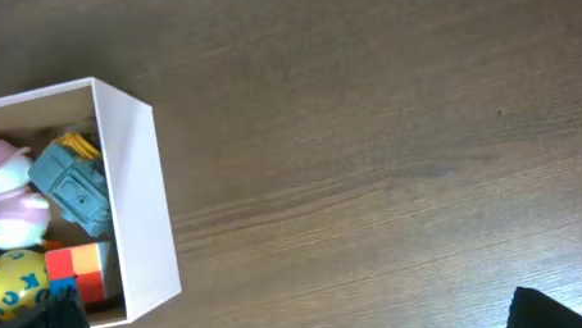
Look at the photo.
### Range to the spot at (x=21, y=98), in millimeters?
The depth is 325 mm.

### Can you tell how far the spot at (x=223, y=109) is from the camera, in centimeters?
41.3 cm, roughly.

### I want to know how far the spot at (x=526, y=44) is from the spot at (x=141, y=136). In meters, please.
Somewhere around 0.369 m.

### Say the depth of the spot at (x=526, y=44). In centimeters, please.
Roughly 38.9 cm from the viewpoint.

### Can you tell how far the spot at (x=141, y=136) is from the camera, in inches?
Depth: 15.0 in.

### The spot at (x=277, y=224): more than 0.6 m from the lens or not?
no

